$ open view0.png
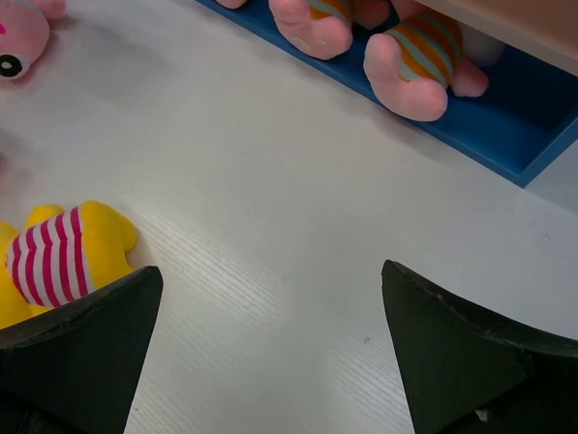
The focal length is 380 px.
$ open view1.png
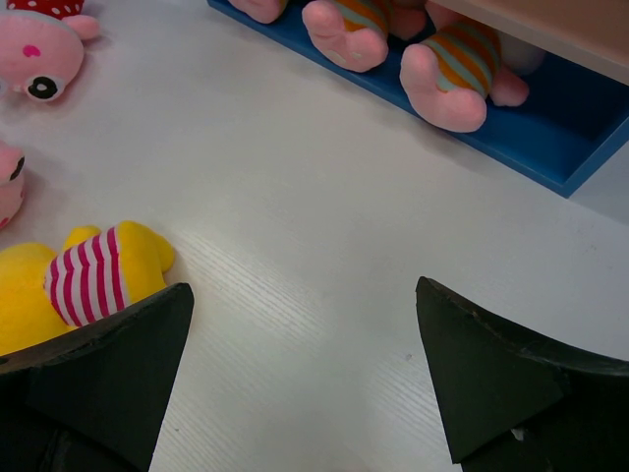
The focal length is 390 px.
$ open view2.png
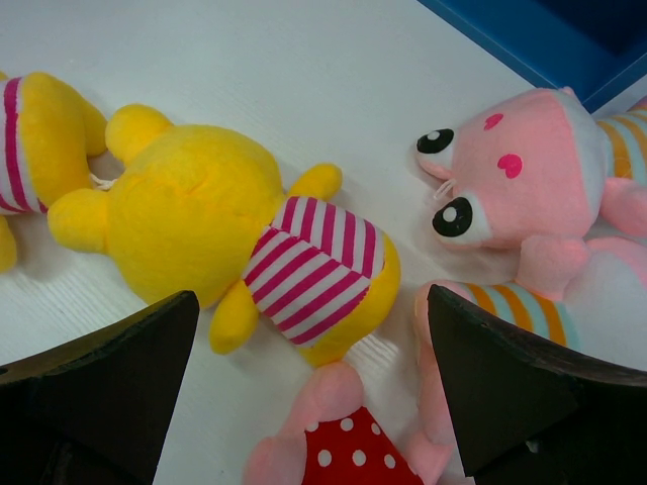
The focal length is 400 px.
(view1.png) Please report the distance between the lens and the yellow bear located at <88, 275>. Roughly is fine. 29 cm
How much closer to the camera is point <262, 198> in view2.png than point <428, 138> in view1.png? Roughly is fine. 19 cm
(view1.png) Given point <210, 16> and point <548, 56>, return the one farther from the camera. point <210, 16>
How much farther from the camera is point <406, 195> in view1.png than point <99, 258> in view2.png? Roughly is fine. 11 cm
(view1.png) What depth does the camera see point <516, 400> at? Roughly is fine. 7 cm
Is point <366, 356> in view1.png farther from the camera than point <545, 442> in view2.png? yes
